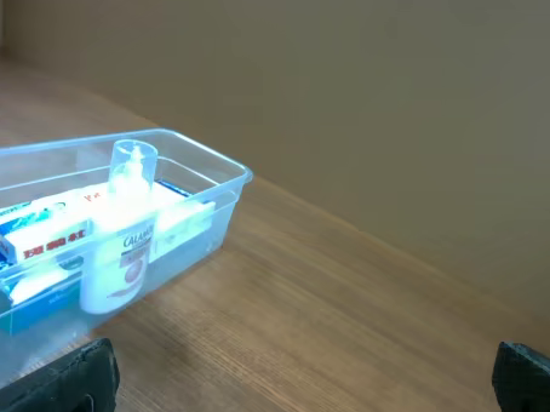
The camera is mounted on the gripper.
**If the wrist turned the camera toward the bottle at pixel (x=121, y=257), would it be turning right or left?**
left

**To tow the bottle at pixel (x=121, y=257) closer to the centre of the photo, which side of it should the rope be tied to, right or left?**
right

